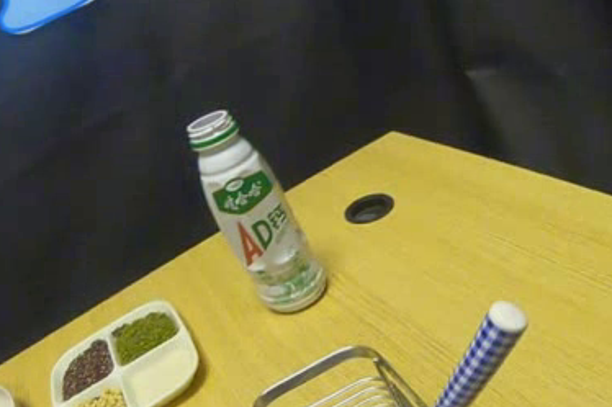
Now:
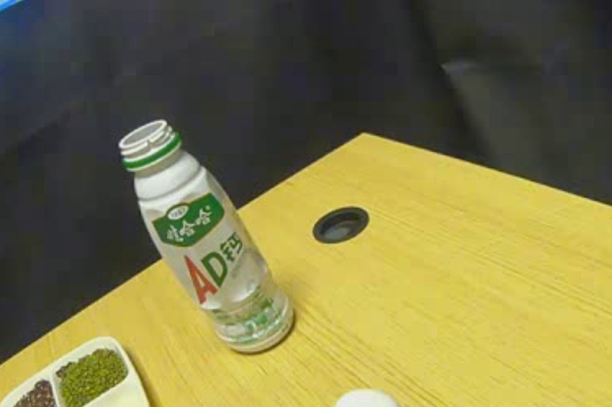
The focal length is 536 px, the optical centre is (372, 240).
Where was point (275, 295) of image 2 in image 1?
[311, 262]
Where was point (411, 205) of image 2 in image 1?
[433, 193]
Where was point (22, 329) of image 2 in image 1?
[78, 297]
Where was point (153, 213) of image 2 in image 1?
[213, 185]
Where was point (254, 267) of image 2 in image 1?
[294, 236]
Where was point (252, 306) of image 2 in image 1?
[292, 269]
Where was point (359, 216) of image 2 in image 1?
[386, 202]
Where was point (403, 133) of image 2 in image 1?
[428, 131]
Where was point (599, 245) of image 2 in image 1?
[593, 226]
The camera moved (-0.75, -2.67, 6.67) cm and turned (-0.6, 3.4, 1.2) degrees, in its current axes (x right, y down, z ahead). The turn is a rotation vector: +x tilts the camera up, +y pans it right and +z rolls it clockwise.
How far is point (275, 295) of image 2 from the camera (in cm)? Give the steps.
Same point in image 1: (311, 262)
Lens distortion: too large to triangulate
Depth by eye ≈ 37.3 cm
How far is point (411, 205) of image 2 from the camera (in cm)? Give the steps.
Same point in image 1: (433, 193)
Lens distortion: too large to triangulate
Depth by eye ≈ 50.4 cm
